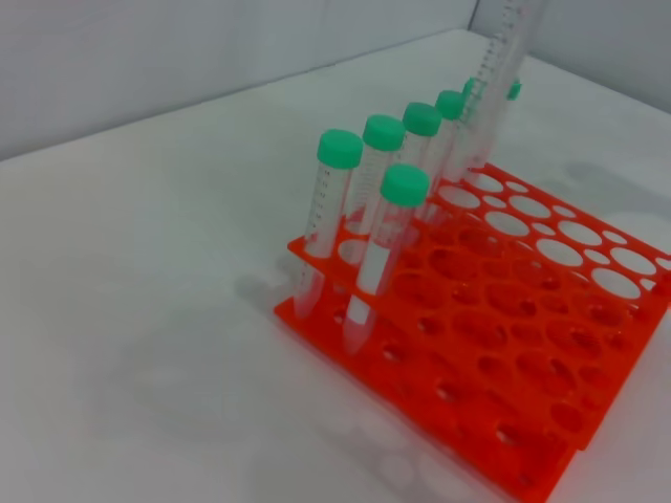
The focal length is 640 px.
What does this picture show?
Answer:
It shows a red rack on a pale surface, with clear plastic tubes with green caps standing in some of its holes.
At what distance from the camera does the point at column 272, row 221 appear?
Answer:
17.1 inches
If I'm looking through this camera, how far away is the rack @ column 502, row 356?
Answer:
12.1 inches
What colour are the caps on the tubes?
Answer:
The caps are green.
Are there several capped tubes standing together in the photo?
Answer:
Yes, several capped tubes are standing together.
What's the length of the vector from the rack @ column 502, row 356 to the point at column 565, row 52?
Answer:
27.9 inches
